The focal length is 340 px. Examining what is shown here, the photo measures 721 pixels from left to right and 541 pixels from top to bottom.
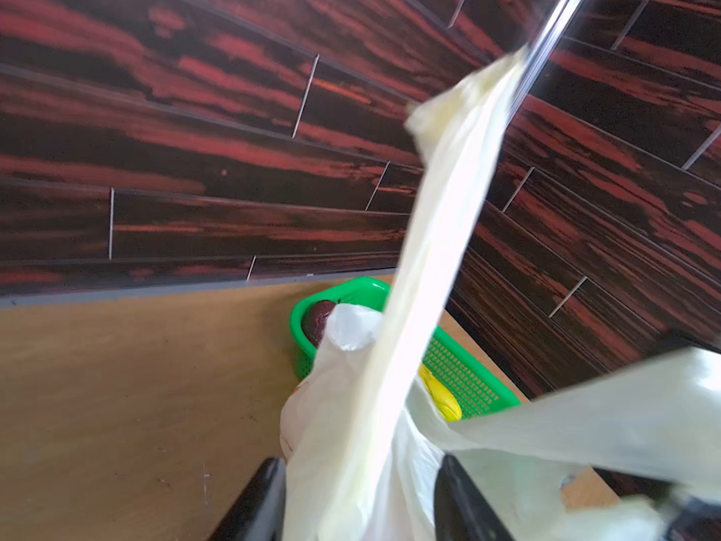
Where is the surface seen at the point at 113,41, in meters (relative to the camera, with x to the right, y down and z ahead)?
(-0.253, -0.217, 0.352)

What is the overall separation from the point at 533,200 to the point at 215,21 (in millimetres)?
677

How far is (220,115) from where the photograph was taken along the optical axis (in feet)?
1.479

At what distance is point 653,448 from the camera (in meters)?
0.149

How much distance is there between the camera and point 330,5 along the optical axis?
0.445 meters

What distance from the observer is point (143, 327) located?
1.560 feet

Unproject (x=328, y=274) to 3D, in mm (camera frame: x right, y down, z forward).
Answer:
(-75, 10, 802)

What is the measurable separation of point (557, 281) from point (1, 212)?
90.8 cm

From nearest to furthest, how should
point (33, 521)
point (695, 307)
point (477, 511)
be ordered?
point (477, 511) → point (33, 521) → point (695, 307)

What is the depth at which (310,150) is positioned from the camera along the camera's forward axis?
563 millimetres

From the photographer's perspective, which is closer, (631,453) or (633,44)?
(631,453)

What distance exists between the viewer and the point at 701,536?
585 millimetres

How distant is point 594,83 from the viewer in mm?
680

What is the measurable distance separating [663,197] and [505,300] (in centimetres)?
33.8

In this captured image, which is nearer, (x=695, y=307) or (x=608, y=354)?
(x=695, y=307)

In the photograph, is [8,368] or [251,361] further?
[251,361]

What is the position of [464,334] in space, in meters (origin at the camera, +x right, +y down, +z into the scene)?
(0.255, 0.148, 0.825)

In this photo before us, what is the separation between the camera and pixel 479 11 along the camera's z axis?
0.594 metres

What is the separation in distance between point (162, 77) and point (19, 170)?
182mm

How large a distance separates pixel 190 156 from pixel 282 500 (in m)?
0.480

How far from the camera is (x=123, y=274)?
51.5 centimetres

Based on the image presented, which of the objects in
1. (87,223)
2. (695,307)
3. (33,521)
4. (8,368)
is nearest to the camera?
(33,521)

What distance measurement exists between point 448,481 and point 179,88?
475 mm
